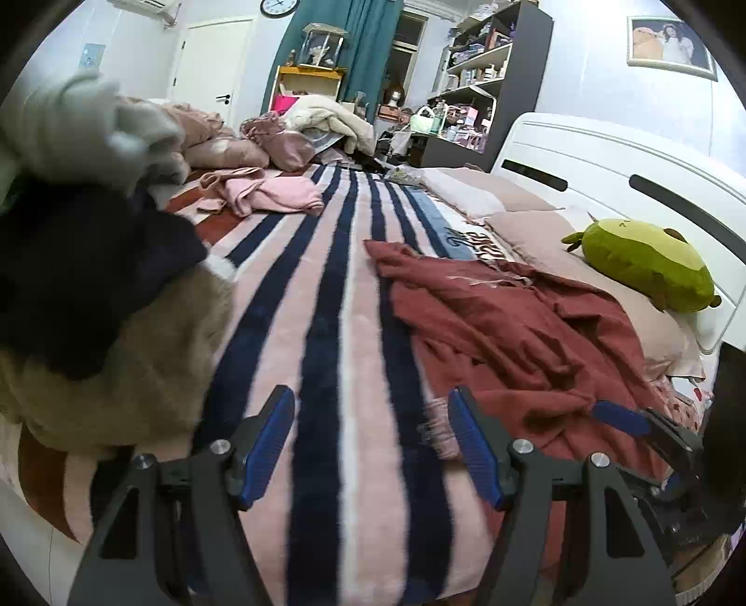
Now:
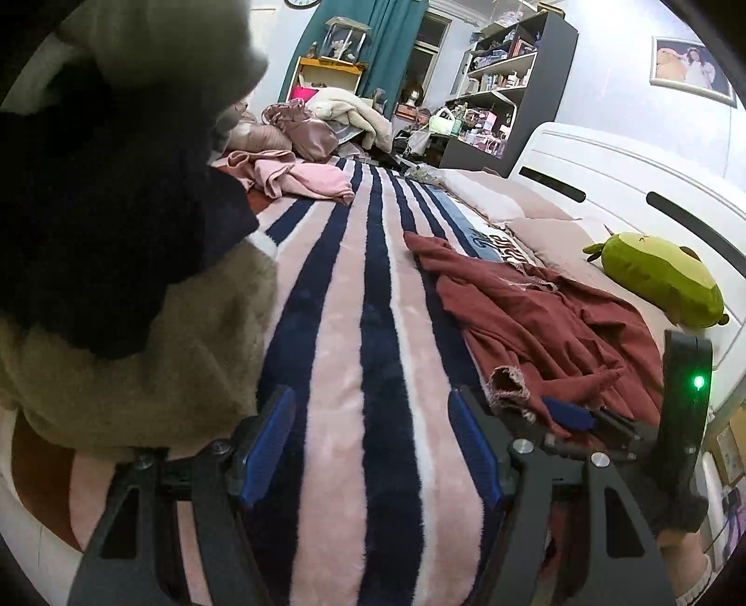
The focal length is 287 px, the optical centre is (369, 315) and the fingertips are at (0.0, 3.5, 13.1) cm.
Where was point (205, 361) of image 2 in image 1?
[153, 377]
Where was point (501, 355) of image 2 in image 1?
[447, 359]
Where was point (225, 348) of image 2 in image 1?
[179, 364]
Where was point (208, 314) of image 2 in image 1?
[165, 336]
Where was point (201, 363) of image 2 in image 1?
[151, 379]
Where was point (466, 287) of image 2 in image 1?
[418, 292]
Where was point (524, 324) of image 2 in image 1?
[477, 325]
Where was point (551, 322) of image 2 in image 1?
[506, 322]
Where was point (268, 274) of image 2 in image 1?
[222, 296]
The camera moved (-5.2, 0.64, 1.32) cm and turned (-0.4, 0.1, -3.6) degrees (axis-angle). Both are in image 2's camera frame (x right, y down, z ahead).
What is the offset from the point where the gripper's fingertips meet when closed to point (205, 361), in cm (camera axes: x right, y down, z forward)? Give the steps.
Match in image 1: (153, 377)
Lens distortion: too large to triangulate
Depth ≈ 11.5 cm
Right of the camera ≈ -7.5 cm
Down from the camera ≈ 2.1 cm
From the fingertips = (right, down, depth) − fingertips = (-7.5, 2.1, 11.5) − (0.0, 3.5, 13.1) = (-7.5, -1.4, -1.6) cm
Would closing now pinch that exact spot? no
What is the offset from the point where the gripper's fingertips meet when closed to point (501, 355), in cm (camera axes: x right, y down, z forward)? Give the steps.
Match in image 1: (447, 359)
Lens distortion: too large to triangulate
Depth ≈ 23.8 cm
Right of the camera ≈ 11.9 cm
Down from the camera ≈ 3.6 cm
From the fingertips = (right, down, depth) − fingertips = (11.9, 3.6, 23.8) − (0.0, 3.5, 13.1) = (11.9, 0.1, 10.7) cm
Would closing now pinch that exact spot? no
